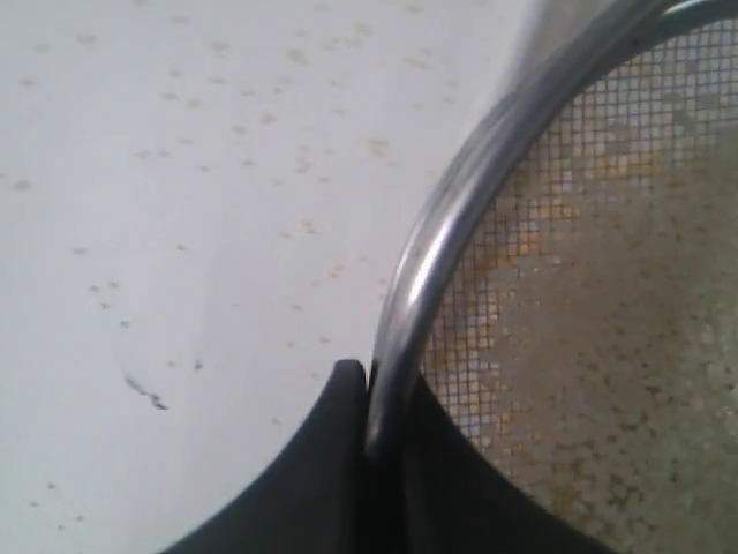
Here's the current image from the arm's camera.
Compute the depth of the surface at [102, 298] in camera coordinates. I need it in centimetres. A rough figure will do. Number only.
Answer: 16
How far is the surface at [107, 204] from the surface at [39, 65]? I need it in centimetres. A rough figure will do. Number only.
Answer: 4
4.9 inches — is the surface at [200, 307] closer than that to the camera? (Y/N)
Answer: N
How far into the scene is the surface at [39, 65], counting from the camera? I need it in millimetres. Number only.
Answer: 148
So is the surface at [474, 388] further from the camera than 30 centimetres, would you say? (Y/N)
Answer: N
